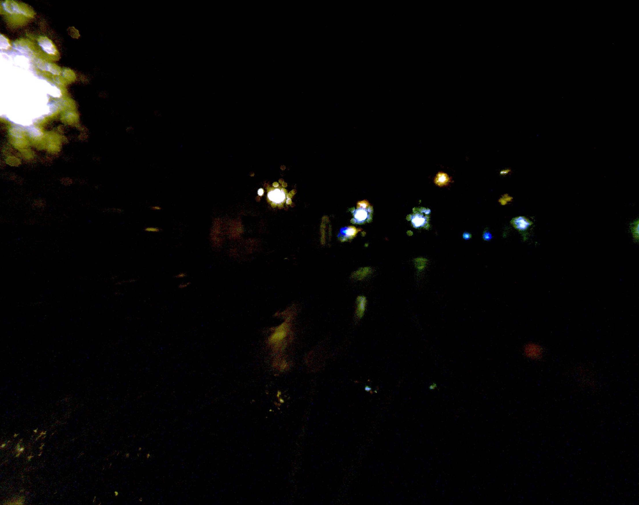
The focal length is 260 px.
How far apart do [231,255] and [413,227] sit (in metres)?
42.8

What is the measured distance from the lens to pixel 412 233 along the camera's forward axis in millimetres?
49869

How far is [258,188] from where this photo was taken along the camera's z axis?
1506 centimetres

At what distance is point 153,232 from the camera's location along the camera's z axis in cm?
956

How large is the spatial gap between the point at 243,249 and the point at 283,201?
4.97 meters

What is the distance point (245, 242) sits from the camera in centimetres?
1409

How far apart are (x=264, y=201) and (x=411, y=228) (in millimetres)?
40335

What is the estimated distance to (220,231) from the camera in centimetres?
1281

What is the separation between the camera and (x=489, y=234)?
120ft

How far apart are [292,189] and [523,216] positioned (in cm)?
3196

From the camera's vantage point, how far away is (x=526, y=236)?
3466 cm

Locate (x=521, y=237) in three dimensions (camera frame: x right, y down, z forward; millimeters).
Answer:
(25743, -1968, 33963)

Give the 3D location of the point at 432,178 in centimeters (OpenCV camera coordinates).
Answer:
(1929, -1270, 4479)

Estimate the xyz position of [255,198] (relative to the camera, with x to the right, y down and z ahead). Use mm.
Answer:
(-3740, -3083, 14888)

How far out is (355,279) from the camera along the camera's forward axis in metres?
10.8

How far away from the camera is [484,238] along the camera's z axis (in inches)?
1474
